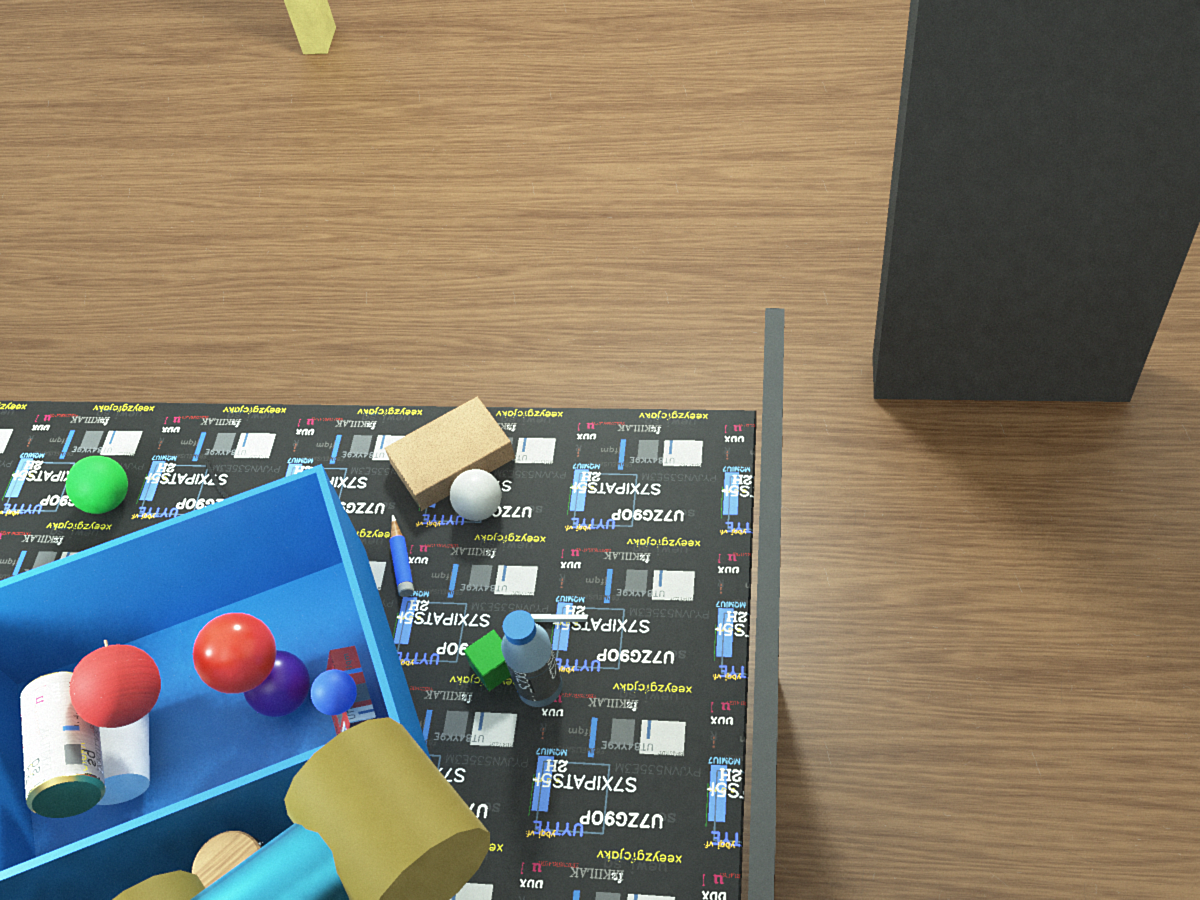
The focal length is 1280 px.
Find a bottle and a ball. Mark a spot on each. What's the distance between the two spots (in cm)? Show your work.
Bottle: pixel (530, 660), depth ≈ 120.9 cm
Ball: pixel (96, 484), depth ≈ 143.8 cm
Difference across the image ≈ 52.7 cm
Depth difference = 143.8 − 120.9 = 22.9 cm
Total distance = √(difference across the image² + depth difference²) = √(52.7² + 22.9²) = 57.5 cm
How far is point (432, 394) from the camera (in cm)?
249.7
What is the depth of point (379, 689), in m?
1.317
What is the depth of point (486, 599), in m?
1.367
